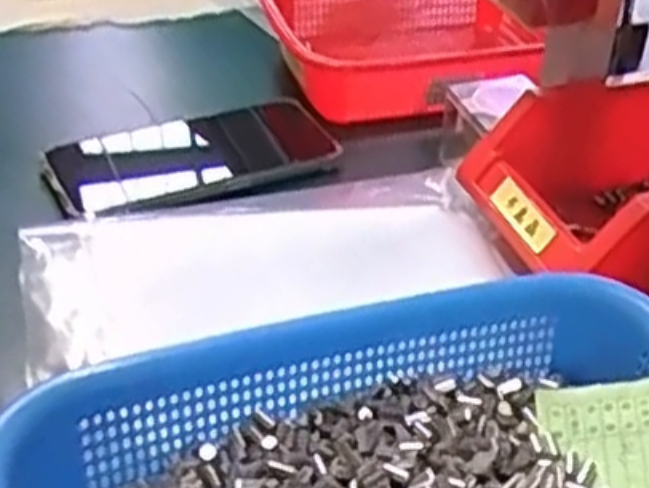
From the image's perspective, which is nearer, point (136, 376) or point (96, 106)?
point (136, 376)

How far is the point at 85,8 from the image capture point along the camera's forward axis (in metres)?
0.843

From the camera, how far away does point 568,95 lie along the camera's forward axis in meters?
0.595

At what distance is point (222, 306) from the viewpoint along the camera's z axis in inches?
20.96

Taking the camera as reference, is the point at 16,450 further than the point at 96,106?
No

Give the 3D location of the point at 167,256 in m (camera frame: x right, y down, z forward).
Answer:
(-0.073, 0.006, 0.499)

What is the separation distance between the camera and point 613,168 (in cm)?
62.9

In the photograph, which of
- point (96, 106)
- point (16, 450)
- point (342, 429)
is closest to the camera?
point (16, 450)

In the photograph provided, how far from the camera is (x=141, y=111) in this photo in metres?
0.823

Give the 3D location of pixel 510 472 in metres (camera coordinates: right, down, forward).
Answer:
(0.075, 0.093, 0.416)

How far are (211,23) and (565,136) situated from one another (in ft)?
1.101

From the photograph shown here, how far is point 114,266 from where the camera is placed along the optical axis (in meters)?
0.506

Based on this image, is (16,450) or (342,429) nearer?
(16,450)

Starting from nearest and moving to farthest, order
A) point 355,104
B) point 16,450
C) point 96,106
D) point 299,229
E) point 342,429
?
1. point 16,450
2. point 342,429
3. point 299,229
4. point 355,104
5. point 96,106

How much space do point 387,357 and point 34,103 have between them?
39.7 cm

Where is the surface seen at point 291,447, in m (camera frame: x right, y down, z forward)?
(-0.012, 0.080, 0.418)

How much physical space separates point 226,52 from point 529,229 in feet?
1.240

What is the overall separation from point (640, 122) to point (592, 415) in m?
0.252

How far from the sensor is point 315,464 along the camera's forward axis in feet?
1.349

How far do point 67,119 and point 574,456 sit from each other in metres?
0.489

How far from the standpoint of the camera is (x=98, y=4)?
86.3 centimetres

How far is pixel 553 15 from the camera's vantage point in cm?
54.9

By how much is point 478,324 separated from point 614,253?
0.100m
